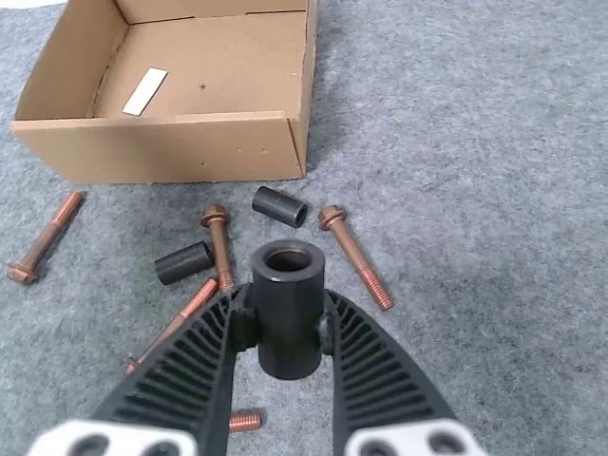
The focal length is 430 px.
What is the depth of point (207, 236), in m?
0.299
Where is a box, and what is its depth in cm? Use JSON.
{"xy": [224, 118], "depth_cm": 25.9}
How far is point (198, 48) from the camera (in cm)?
38.6
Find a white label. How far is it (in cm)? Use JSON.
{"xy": [153, 78], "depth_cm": 37.3}
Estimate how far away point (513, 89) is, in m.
0.325
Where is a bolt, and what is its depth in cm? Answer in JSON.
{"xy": [332, 218], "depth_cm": 27.7}
